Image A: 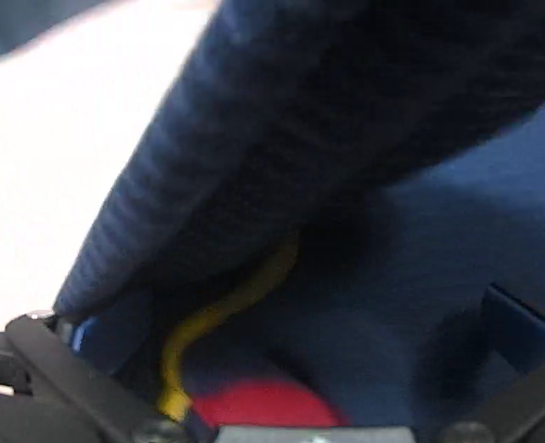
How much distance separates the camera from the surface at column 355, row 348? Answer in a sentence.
It's about 15 cm away.
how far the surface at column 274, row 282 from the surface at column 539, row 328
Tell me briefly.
Around 9 cm.
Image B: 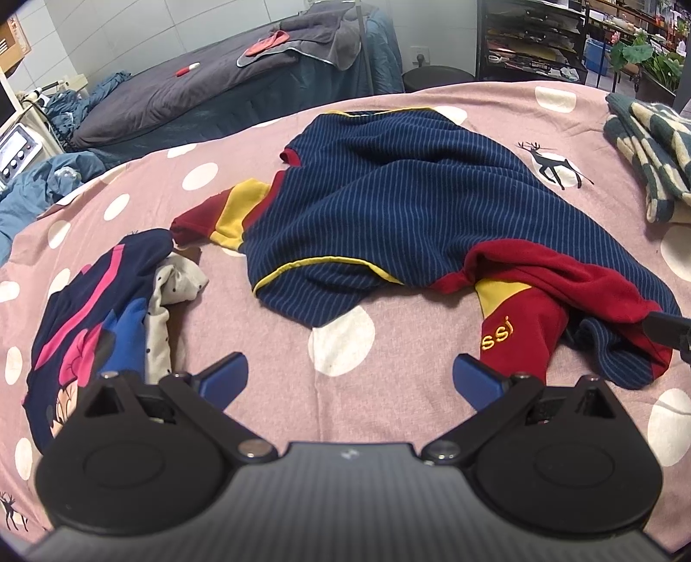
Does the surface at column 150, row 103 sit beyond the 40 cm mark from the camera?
Yes
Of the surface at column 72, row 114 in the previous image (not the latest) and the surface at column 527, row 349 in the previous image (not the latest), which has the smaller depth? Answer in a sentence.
The surface at column 527, row 349 in the previous image (not the latest) is the nearer one.
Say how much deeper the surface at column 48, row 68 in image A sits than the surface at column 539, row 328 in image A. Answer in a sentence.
The gap is 20 cm.
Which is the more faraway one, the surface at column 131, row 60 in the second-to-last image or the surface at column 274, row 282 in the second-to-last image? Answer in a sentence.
My answer is the surface at column 131, row 60 in the second-to-last image.
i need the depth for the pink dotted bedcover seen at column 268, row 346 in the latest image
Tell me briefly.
30 cm, roughly.
